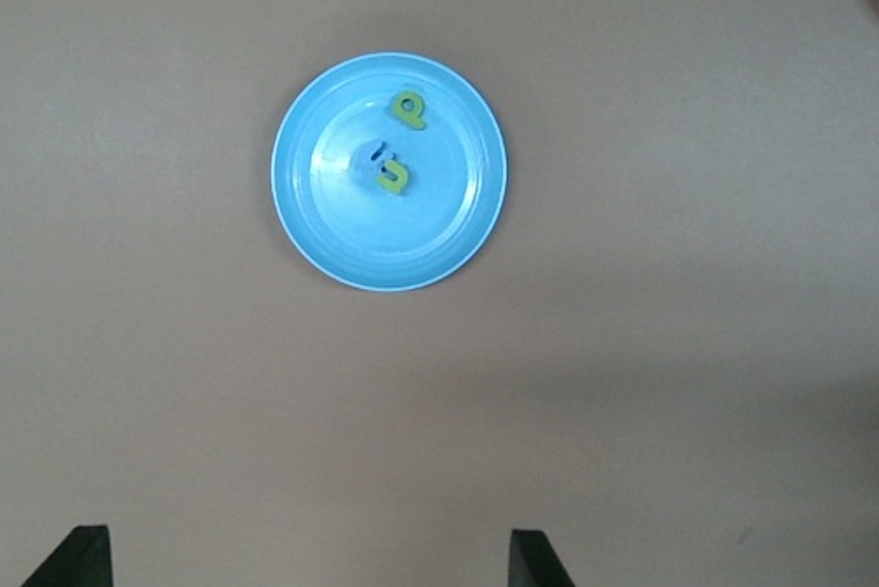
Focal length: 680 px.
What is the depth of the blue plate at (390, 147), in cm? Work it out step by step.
True size ≈ 20.0 cm
Edges: (389, 53), (389, 290)
Size in pixels = 290 - 53 = 237 px
Depth = focal length × true size / size in pixels = 680 × 20.0 / 237 = 57.4 cm
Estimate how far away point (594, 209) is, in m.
0.599
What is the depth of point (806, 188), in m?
0.590
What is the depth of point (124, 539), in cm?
66.8
